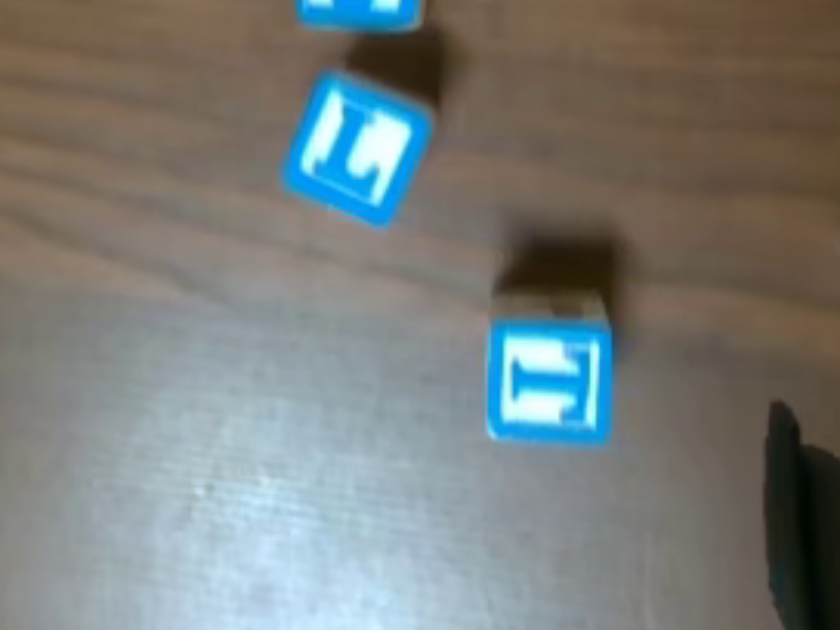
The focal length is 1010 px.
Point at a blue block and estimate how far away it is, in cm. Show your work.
Location: (369, 131)
Edge pixels: (334, 209), (381, 92)
Span in pixels = √((381 - 334)² + (209 - 92)²) = 126 px
True span ≈ 3.2 cm
Depth = focal length · true span / span in pixels = 1010 · 3.2 / 126 = 25.7 cm
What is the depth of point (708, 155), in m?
0.26
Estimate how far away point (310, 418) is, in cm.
29.7
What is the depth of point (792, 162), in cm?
25.8
